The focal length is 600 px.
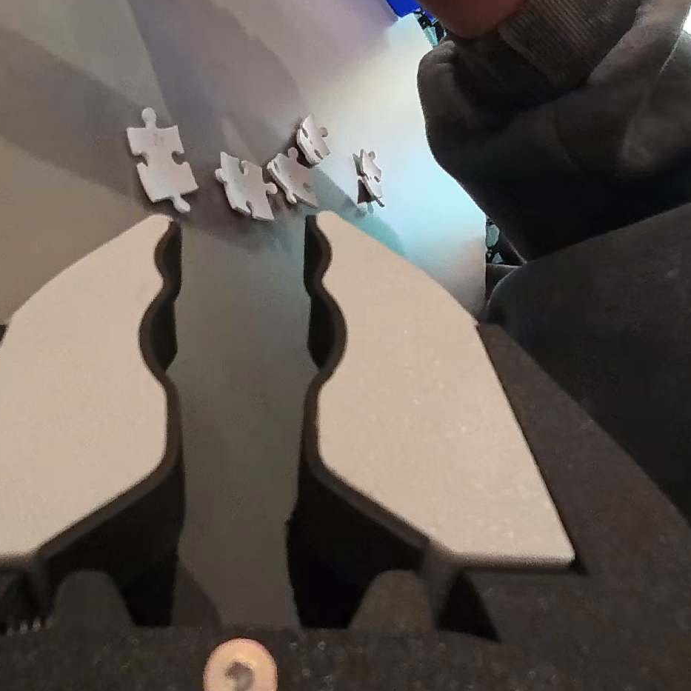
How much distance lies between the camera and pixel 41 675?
50 mm

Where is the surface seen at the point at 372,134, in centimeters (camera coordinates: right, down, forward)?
(1.5, -15.1, 41.0)

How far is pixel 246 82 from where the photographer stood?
10.69 inches

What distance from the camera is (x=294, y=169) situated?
0.280m

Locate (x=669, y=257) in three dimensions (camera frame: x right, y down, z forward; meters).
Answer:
(0.140, -0.043, 0.292)

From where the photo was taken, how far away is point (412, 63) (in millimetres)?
609

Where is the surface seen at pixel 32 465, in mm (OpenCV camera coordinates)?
(-38, 14, 69)

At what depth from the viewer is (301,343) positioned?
0.787ft

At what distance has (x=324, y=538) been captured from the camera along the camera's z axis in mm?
78

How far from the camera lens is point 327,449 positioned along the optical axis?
76 mm

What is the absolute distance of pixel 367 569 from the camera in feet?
0.249

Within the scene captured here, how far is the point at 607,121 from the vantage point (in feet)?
1.011
